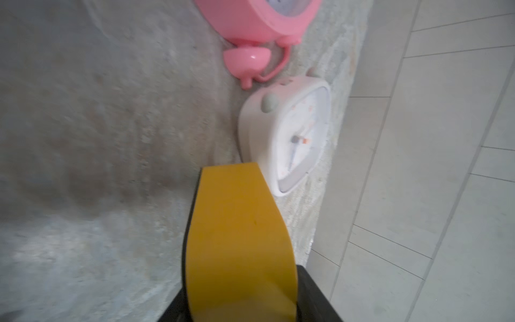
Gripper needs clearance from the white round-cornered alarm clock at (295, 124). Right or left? left
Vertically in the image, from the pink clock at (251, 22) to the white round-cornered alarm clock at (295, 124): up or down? down
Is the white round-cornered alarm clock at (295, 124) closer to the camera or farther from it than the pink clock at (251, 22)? farther
